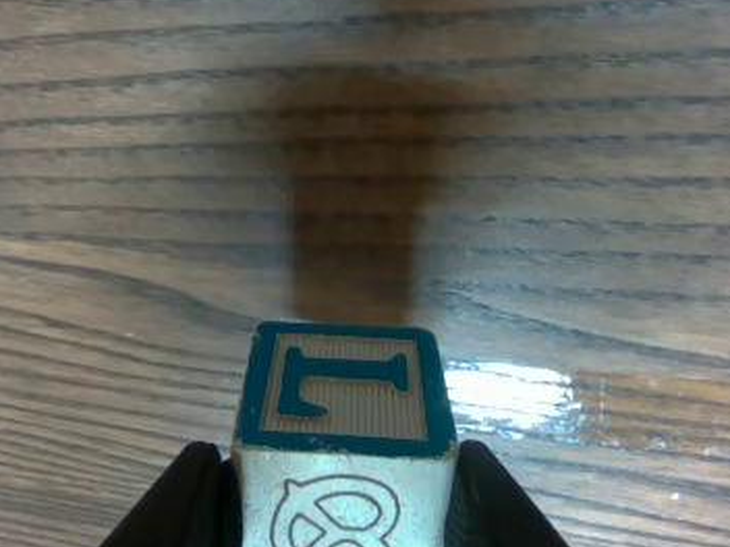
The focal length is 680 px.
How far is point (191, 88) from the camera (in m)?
0.124
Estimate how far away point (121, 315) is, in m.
0.147
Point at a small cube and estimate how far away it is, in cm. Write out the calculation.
Position in the image: (343, 450)
Edges: (236, 460), (452, 470)
Apparent size = sqrt((452 - 236)^2 + (470 - 460)^2) = 216 px
Actual size: about 2.8 cm
Distance = focal length * actual size / apparent size = 680 * 2.8 / 216 = 8.8 cm
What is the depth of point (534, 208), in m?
0.122
